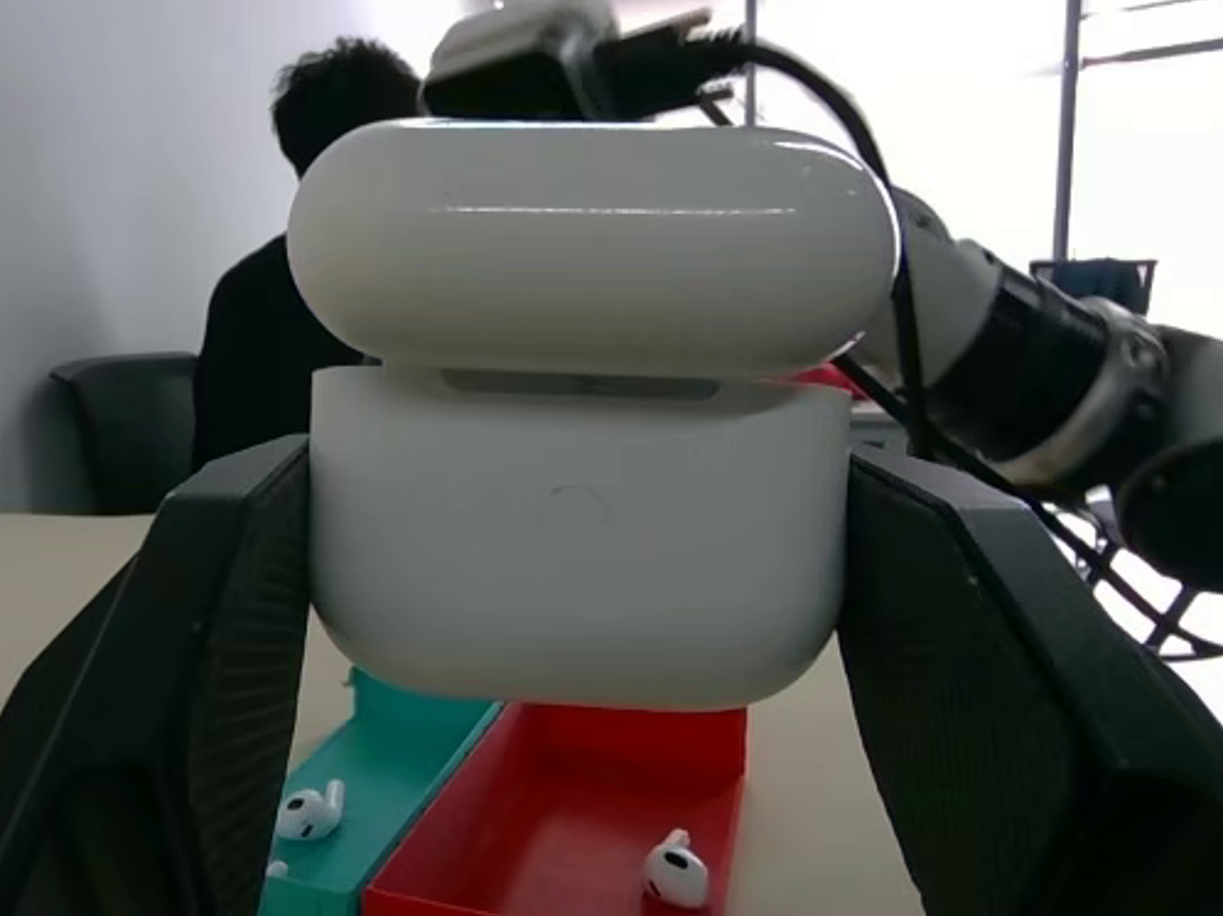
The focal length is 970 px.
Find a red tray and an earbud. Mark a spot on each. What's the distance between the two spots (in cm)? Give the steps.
Red tray: pixel (512, 895), depth ≈ 27.9 cm
Earbud: pixel (676, 873), depth ≈ 26.8 cm
Offset across the image ≈ 4.7 cm
Depth offset = 27.9 - 26.8 = 1.1 cm
Distance = √(offset across the image² + depth offset²) = √(4.7² + 1.1²) = 4.8 cm
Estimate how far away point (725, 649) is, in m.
0.084
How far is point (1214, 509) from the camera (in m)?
0.295
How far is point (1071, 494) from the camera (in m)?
0.321
